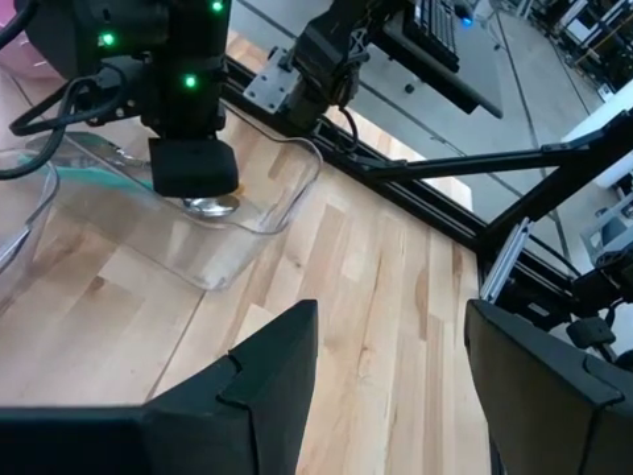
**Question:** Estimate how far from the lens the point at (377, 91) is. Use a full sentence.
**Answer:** The distance between the lens and the point at (377, 91) is 284.4 cm.

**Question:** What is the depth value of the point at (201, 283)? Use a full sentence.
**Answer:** From where the picture was taken, the point at (201, 283) is about 42.4 cm away.

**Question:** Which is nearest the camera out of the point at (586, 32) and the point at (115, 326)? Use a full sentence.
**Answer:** Between the point at (586, 32) and the point at (115, 326), the one closer to the camera is the point at (115, 326).

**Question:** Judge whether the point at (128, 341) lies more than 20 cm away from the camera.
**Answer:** Yes

